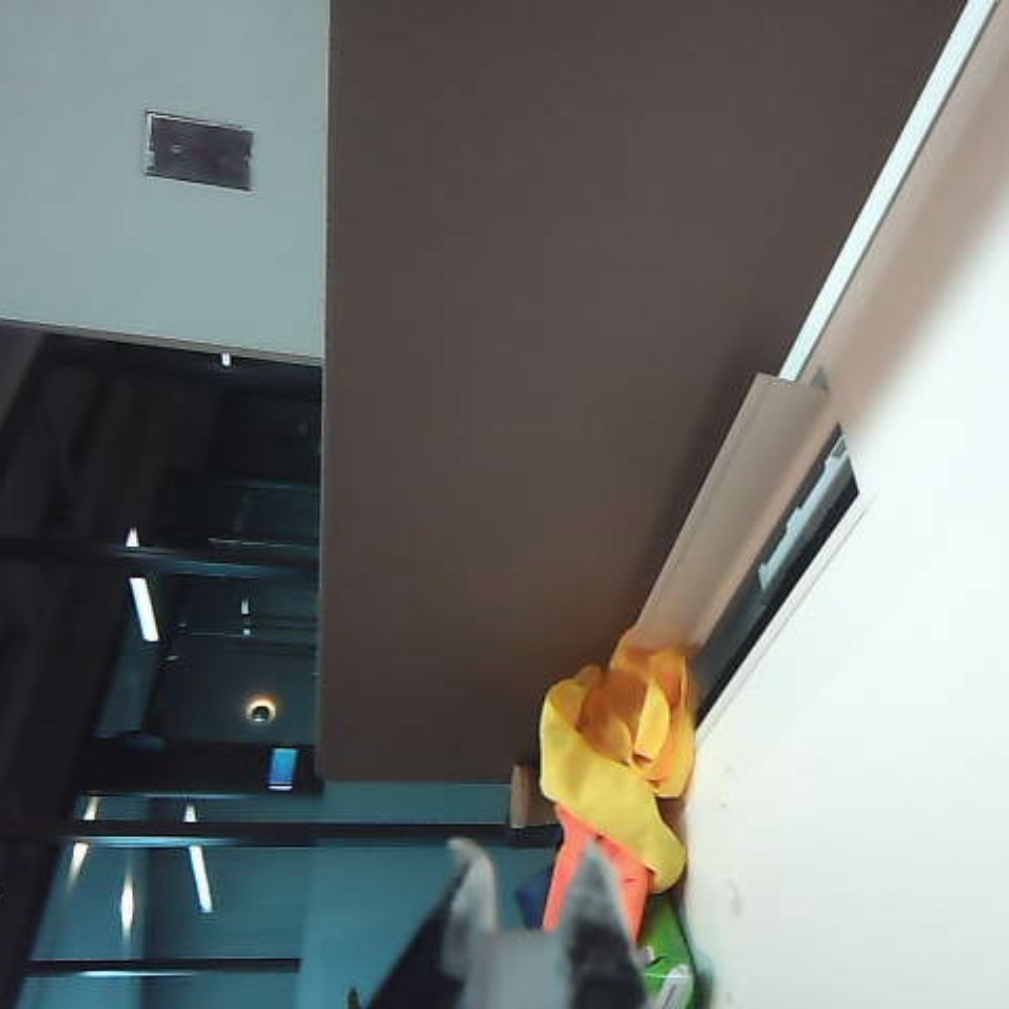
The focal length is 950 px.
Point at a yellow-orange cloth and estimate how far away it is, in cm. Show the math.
Location: (619, 726)
Edge pixels: (543, 765), (692, 765)
Size in pixels = 692 - 543 = 149 px
Physical size ≈ 14.0 cm
Distance = focal length · physical size / size in pixels = 950 · 14.0 / 149 = 89.3 cm
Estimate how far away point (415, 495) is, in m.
0.77
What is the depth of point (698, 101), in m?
0.53
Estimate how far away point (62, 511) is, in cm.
466.2
